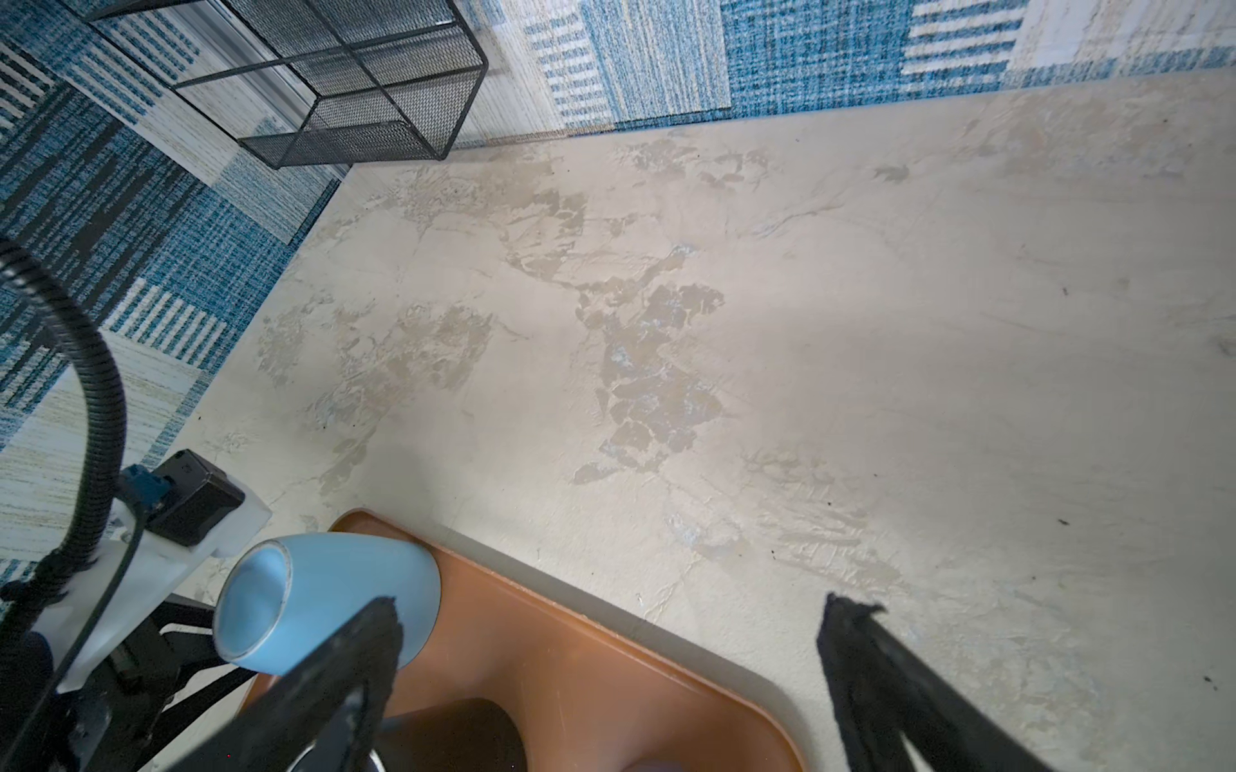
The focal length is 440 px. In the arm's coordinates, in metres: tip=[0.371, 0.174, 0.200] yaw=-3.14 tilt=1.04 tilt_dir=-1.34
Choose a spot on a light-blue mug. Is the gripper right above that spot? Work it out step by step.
Light-blue mug: pixel (298, 585)
Spot straight below the gripper: (727, 642)
Error right in the picture ≈ -0.215 m
Error up in the picture ≈ 0.027 m
Picture right, in the arm's axes = (cos(yaw), sin(yaw)) = (cos(-3.14), sin(-3.14)) = (-1.000, -0.002)
Picture up, in the arm's axes = (-sin(yaw), cos(yaw)) = (0.002, -1.000)
Move = error right * picture right + error up * picture up = -0.215 * (-1.000, -0.002) + 0.027 * (0.002, -1.000) = (0.215, -0.027) m
Target = tip + move = (0.371, 0.174) + (0.215, -0.027) = (0.586, 0.147) m
Length of the move = sqrt(0.215^2 + (-0.027)^2) = 0.217 m
Lined up (within 0.02 m)? 0.217 >= 0.02, so no
